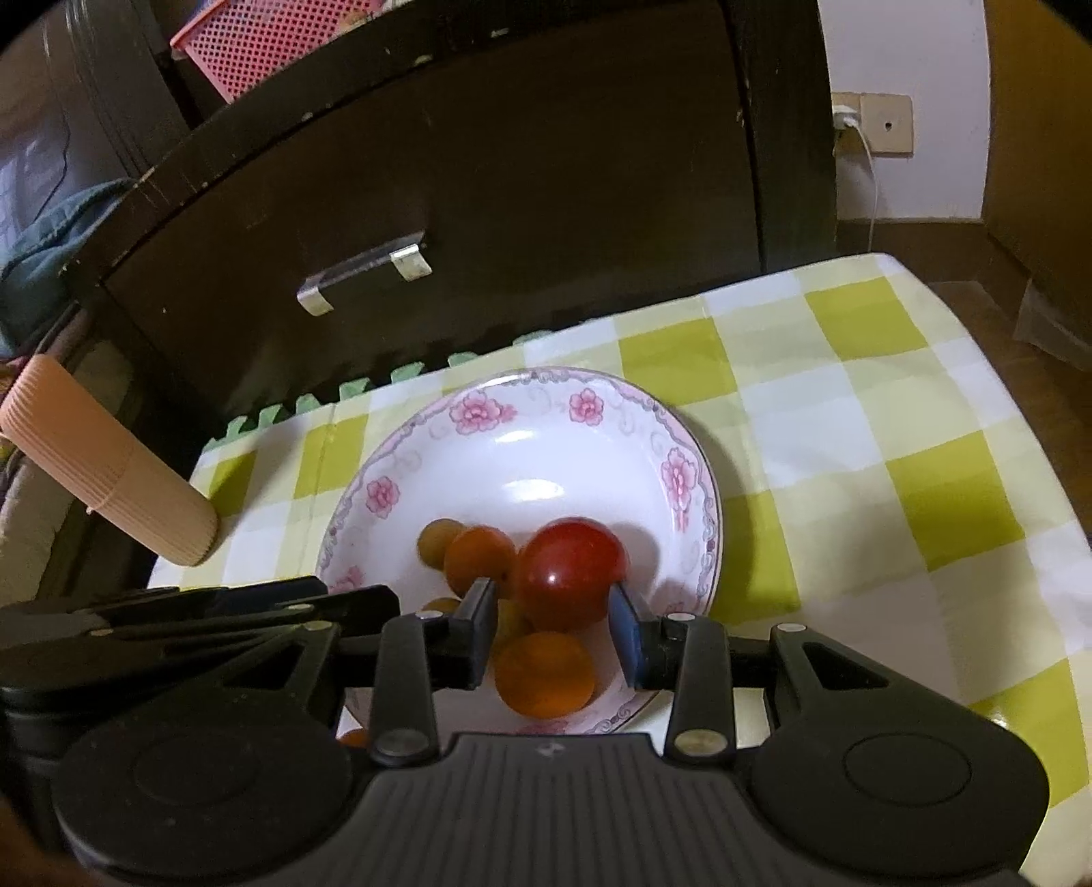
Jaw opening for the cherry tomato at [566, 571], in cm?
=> 4.0 cm
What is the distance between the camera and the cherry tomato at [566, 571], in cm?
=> 17.0 cm
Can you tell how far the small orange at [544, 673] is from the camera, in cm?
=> 16.1 cm
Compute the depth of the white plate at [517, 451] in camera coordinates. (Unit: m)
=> 0.252 m
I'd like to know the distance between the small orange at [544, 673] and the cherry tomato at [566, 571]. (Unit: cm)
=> 3.6 cm
